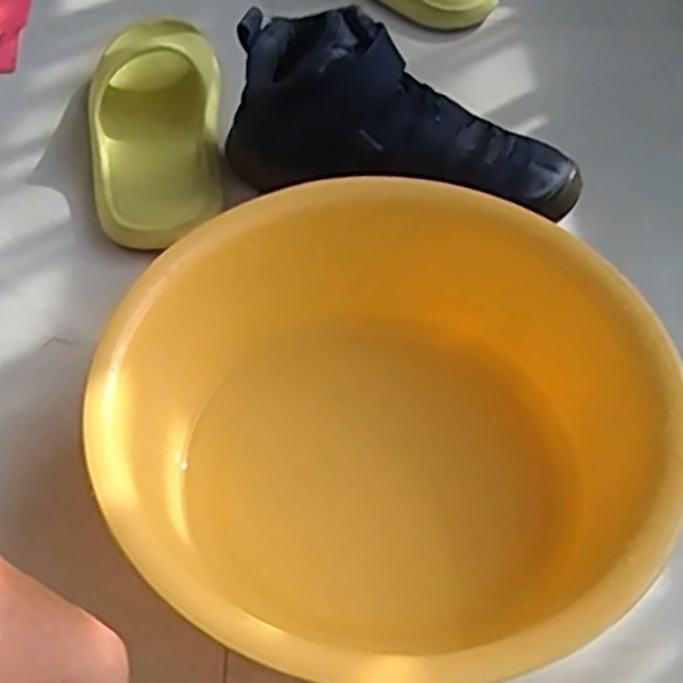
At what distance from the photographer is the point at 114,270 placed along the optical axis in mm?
625

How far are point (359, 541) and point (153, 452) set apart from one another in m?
0.137

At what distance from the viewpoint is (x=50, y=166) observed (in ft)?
2.287

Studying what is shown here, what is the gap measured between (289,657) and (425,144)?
1.301 feet

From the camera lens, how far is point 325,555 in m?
0.508

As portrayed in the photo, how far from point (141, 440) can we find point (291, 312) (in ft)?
0.417

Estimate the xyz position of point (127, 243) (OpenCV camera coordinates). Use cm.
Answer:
(-16.0, -7.3, 63.0)

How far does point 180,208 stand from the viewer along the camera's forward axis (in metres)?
0.629

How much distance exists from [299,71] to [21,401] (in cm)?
29.5

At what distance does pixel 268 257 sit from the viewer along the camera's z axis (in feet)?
1.703

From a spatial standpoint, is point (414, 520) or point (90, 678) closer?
point (90, 678)

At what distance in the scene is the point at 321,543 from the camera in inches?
20.06

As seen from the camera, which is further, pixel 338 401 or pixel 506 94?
pixel 506 94

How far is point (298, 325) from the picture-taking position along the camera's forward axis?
534 mm

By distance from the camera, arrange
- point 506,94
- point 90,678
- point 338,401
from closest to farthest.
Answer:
point 90,678, point 338,401, point 506,94

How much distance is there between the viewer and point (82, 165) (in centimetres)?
68.7

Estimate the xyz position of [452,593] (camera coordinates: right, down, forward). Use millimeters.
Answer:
(66, 149, 495)

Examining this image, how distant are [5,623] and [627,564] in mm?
262

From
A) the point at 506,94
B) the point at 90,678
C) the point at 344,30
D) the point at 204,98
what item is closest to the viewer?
the point at 90,678

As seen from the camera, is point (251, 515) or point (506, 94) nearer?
point (251, 515)

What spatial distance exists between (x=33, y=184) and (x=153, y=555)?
1.383 feet

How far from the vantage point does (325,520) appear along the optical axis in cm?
51.4

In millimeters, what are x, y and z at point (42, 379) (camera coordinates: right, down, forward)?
(-201, 25, 569)
